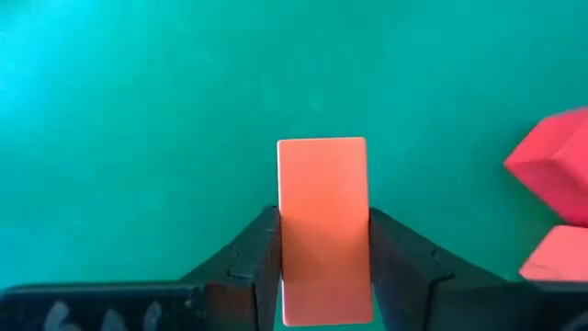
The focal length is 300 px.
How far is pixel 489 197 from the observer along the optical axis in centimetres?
13.6

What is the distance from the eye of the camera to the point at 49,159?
0.452ft

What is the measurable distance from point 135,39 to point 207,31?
0.035 m

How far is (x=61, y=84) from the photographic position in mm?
140

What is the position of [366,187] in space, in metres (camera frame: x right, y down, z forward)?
(0.023, 0.006, 0.100)

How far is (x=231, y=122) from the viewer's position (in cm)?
13.9

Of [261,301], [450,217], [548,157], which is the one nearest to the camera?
[261,301]

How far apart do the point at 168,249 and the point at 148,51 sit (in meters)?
0.094

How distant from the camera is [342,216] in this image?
0.323 feet

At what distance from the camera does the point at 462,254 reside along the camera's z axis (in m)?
0.135

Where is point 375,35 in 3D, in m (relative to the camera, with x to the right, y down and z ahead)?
(0.037, -0.063, 0.141)

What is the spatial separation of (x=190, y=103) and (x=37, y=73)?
7.5cm

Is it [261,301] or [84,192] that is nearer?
[261,301]

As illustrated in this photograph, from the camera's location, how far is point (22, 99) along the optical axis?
0.139m

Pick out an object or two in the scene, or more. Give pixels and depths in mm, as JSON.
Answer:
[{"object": "orange-red bar", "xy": [321, 184], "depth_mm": 100}]

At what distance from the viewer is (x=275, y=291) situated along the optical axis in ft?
0.280

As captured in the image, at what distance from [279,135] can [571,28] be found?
148mm
